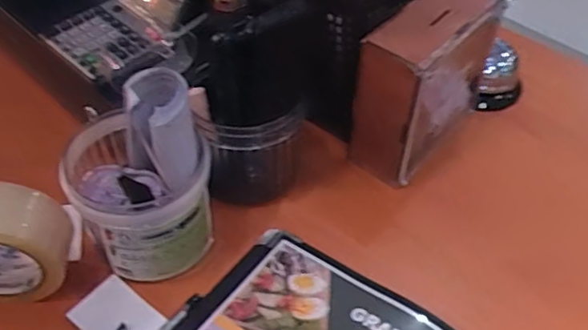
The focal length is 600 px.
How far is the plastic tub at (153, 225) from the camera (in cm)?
51.2
